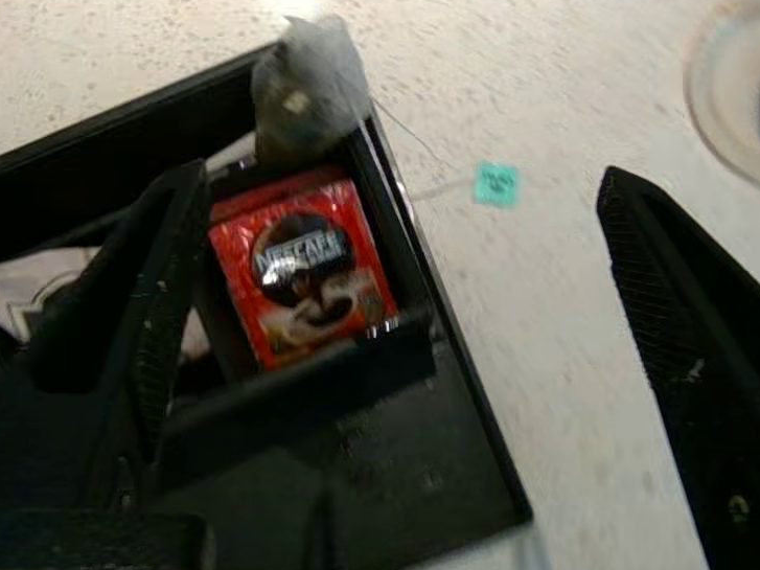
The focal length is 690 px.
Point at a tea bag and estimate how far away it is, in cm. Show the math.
Position in the image: (306, 87)
Edges: (305, 18), (317, 156)
Size in pixels = √((317 - 305)² + (156 - 18)²) = 139 px
Real size ≈ 5.0 cm
Distance = focal length × real size / size in pixels = 690 × 5.0 / 139 = 24.8 cm
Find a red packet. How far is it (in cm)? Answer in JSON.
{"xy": [301, 265], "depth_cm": 29.2}
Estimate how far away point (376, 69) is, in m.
0.369
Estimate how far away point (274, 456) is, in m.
0.322
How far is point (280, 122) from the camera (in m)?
0.250
